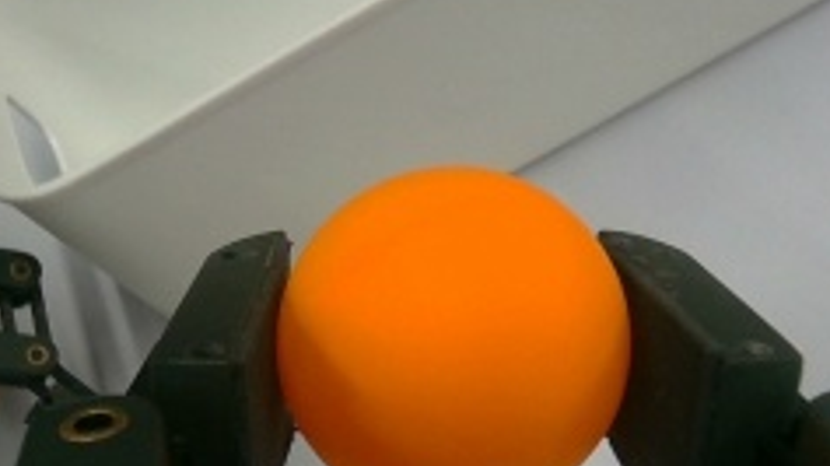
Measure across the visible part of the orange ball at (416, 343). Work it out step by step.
True size ≈ 4.1 cm
Opposite edges: (278, 343), (632, 343)
Size in the image = 632 − 278 = 354 px
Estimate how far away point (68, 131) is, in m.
0.246
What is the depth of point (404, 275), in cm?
8.2
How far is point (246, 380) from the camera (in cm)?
7.6
